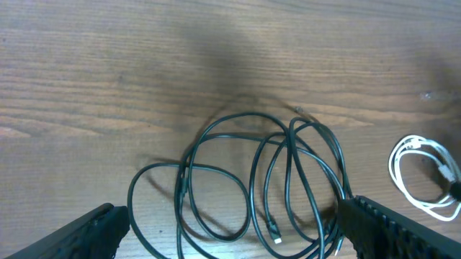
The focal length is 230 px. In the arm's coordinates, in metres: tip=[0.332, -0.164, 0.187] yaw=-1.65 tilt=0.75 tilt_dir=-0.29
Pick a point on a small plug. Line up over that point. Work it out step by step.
Small plug: at (274, 232)
Spot straight below the gripper: (200, 201)
Gap right in the picture: about 0.090 m
Gap up in the picture: about -0.036 m
Picture right, in the arm's axes = (cos(yaw), sin(yaw)) = (cos(-1.65), sin(-1.65)) = (-0.079, -0.997)
Picture up, in the arm's axes = (-sin(yaw), cos(yaw)) = (0.997, -0.079)
Move = gap right * picture right + gap up * picture up = 0.090 * (-0.079, -0.997) + (-0.036) * (0.997, -0.079) = (-0.043, -0.087) m
New position = tip + move = (0.332, -0.164) + (-0.043, -0.087) = (0.289, -0.251) m
Distance to move = sqrt((-0.043)^2 + (-0.087)^2) = 0.097 m
Lined up before moving (within 0.02 m)? 0.097 >= 0.02, so no
